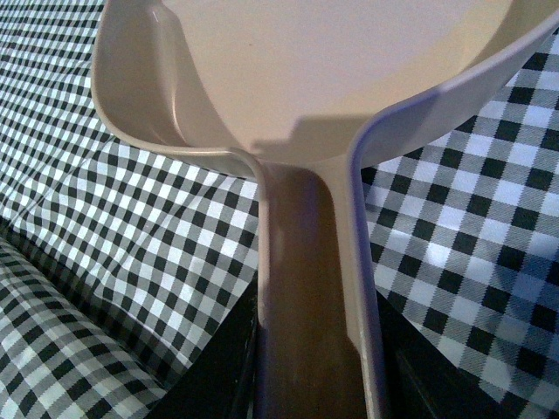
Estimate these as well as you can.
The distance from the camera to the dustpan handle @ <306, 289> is 9 centimeters.
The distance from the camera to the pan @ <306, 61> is 19 centimeters.
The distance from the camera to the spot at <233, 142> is 19 centimeters.
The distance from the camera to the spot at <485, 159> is 18 centimeters.
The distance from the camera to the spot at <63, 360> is 20 centimeters.
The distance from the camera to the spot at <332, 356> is 9 centimeters.
